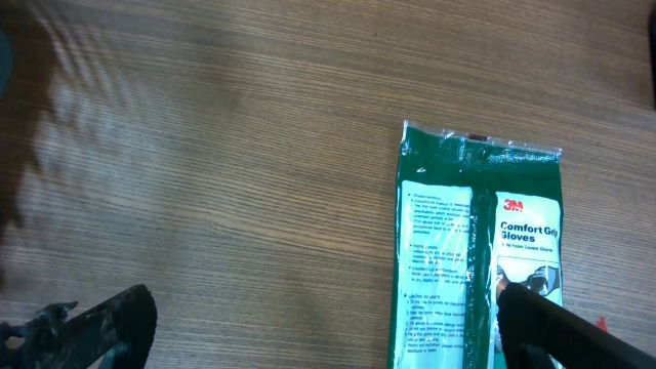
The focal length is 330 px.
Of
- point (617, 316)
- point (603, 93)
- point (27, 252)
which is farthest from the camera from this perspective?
point (603, 93)

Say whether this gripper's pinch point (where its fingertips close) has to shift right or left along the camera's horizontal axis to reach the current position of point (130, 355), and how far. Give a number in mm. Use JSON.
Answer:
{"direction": "left", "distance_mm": 50}

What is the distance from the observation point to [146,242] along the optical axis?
21.6 centimetres

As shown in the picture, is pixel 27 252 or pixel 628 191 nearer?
pixel 27 252

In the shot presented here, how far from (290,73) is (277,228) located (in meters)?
0.11

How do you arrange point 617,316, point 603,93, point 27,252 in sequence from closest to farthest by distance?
point 27,252 < point 617,316 < point 603,93

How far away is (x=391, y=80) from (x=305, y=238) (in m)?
0.14

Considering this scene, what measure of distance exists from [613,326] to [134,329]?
326mm

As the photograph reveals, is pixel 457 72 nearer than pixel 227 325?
No

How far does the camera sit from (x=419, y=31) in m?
0.27

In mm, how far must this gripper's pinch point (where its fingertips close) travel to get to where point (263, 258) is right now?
137

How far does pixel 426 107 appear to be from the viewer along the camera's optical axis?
257 mm

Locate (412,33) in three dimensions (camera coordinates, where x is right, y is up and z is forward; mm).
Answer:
(66, 121, 265)

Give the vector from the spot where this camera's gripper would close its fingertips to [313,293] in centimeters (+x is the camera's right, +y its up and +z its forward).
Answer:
(-1.0, -4.0, 13.0)

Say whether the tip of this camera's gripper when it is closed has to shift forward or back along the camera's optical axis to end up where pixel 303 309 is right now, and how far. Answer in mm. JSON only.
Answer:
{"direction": "forward", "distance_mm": 128}

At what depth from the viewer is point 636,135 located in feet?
0.92

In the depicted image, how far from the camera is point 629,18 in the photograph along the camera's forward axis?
296 millimetres

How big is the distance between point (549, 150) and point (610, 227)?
0.08 metres

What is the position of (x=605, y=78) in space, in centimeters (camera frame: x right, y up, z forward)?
(23.7, 9.2, 28.4)

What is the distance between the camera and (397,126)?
251 mm

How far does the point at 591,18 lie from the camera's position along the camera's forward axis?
0.954ft

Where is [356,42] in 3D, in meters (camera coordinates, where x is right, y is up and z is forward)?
(0.020, 0.110, 0.257)

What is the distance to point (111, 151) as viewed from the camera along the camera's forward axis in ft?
0.72

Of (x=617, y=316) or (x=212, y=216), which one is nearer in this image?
(x=212, y=216)

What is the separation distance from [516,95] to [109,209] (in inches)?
12.35

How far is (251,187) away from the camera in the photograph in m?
0.23

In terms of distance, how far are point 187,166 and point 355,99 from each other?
129 millimetres
